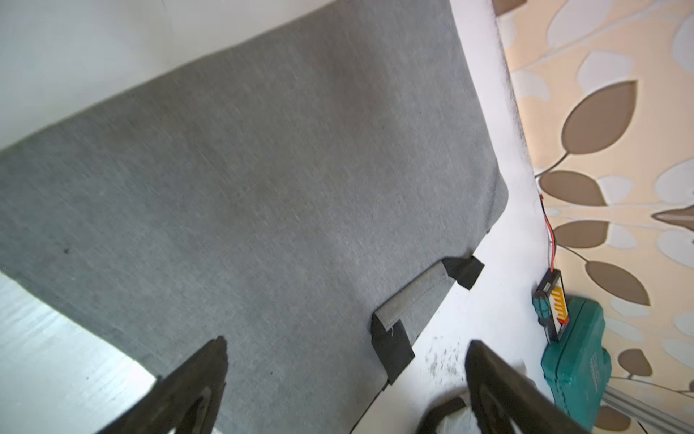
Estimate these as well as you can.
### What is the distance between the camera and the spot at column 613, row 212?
41.8 cm

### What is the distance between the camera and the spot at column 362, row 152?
20.2 cm

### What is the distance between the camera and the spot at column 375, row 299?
22.7 cm

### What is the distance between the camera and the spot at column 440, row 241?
26.7 cm

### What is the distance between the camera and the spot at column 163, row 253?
14.2 cm

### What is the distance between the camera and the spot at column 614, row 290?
49.9 cm

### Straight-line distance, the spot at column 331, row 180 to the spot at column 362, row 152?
3.6 cm

